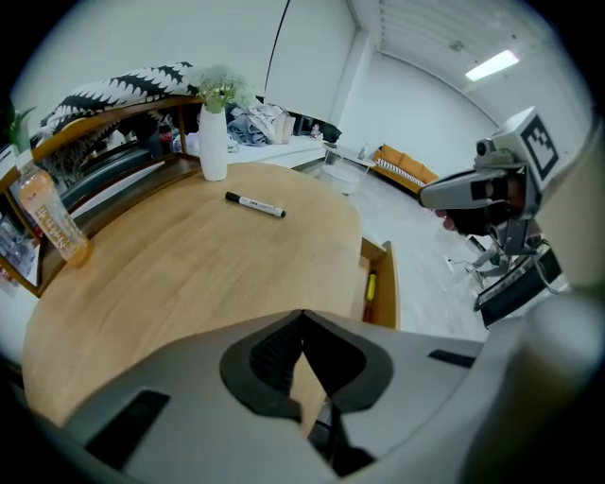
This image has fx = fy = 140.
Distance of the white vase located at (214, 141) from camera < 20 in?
yep
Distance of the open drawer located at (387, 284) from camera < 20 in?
yep
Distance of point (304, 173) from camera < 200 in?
yep
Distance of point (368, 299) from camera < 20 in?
yep
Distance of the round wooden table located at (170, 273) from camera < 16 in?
yep
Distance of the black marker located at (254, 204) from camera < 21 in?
yep
